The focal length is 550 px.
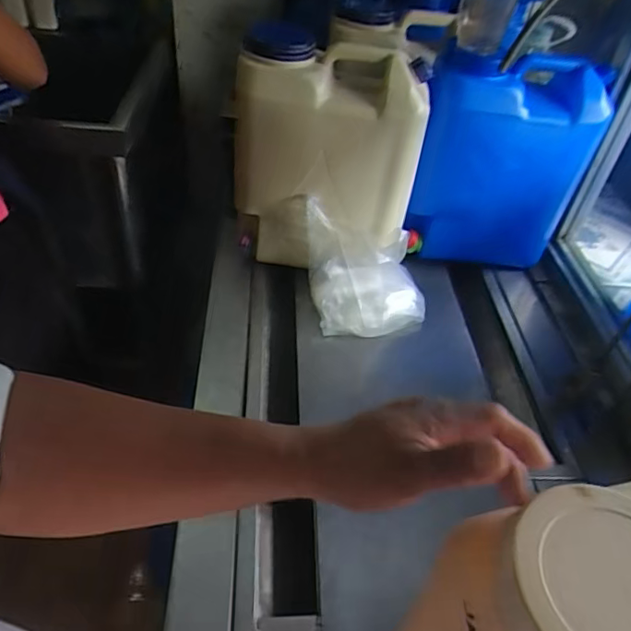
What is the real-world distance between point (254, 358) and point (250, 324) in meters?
0.069

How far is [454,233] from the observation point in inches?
42.96

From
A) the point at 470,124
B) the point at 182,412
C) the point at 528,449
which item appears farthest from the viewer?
the point at 470,124

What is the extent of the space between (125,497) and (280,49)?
71.6cm

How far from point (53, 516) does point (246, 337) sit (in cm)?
71.8

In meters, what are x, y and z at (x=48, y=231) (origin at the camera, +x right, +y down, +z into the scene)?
(-0.554, -0.175, 1.133)

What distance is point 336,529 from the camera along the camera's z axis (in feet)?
2.391

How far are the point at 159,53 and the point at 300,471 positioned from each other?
4.021 ft

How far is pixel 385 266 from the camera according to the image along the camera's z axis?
989mm

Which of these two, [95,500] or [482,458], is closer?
[482,458]

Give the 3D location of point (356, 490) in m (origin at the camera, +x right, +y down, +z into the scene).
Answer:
(0.023, 0.098, 0.305)

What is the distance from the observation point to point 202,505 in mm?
334

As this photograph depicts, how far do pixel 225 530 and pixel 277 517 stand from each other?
0.292 ft

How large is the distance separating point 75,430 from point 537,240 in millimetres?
1002

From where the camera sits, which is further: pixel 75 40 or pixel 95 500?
pixel 75 40

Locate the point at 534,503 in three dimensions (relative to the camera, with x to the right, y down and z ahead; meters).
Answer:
(0.126, 0.108, 0.315)

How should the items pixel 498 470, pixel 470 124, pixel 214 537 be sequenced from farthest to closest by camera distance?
pixel 470 124, pixel 214 537, pixel 498 470

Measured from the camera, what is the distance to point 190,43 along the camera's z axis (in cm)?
128.9

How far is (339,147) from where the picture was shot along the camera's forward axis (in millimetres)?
852

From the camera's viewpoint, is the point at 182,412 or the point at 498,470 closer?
the point at 498,470

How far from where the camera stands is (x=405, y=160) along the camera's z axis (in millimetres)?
919

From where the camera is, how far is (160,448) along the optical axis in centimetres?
32.4

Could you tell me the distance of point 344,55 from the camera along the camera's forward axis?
0.857m
